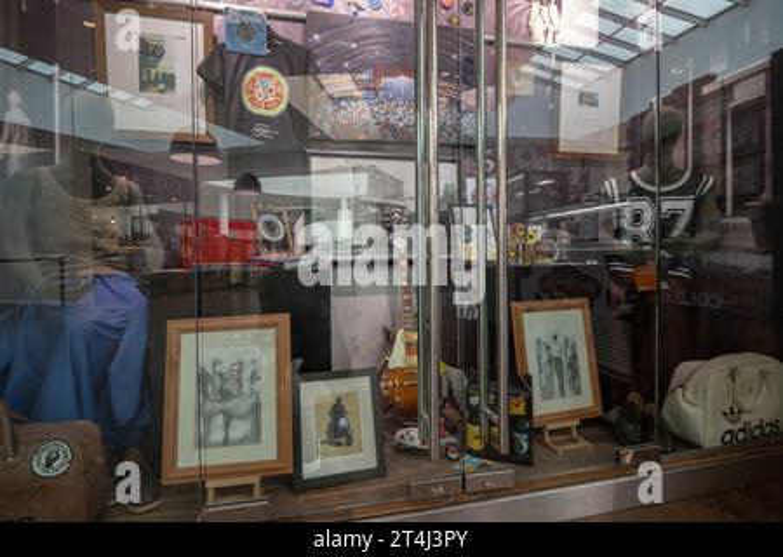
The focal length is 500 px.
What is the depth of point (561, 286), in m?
2.48
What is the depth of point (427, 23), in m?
1.86
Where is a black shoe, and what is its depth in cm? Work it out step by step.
Pixel: (147, 484)
Edges: (138, 449), (148, 510)
Apparent size = √((148 - 138)² + (510 - 449)²) = 62 px
Real size ≈ 22.8 cm
Depth = focal length × real size / apparent size = 500 × 22.8 / 62 = 183.9 cm
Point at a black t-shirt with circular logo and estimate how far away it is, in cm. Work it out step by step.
Pixel: (263, 100)
Edges: (247, 54), (286, 164)
Apparent size = √((286 - 247)² + (164 - 54)²) = 117 px
Real size ≈ 53.6 cm
Depth = focal length × real size / apparent size = 500 × 53.6 / 117 = 229.1 cm
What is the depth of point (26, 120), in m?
2.13
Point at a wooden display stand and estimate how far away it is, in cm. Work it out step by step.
Pixel: (234, 489)
Edges: (207, 493), (260, 488)
Apparent size = √((260 - 207)² + (493 - 488)²) = 53 px
Real size ≈ 19.6 cm
Depth = focal length × real size / apparent size = 500 × 19.6 / 53 = 184.9 cm
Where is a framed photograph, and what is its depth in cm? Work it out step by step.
Pixel: (227, 397)
Edges: (218, 477), (237, 317)
Apparent size = √((237 - 218)² + (477 - 317)²) = 161 px
Real size ≈ 62.0 cm
Depth = focal length × real size / apparent size = 500 × 62.0 / 161 = 192.5 cm
